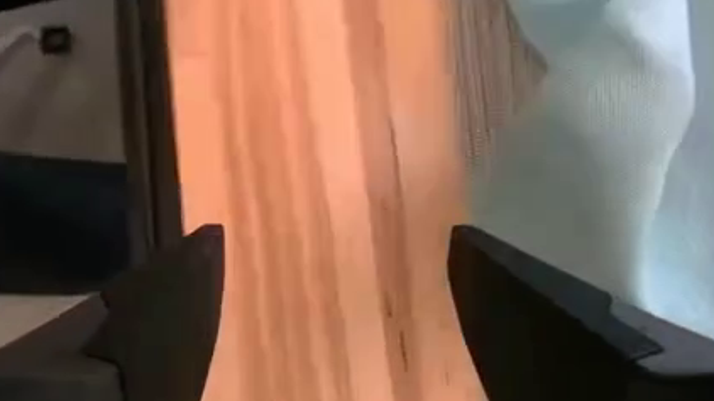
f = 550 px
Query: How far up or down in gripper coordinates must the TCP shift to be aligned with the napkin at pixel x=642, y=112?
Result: up 2.1 centimetres
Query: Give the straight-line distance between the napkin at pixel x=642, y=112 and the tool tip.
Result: 8.3 centimetres
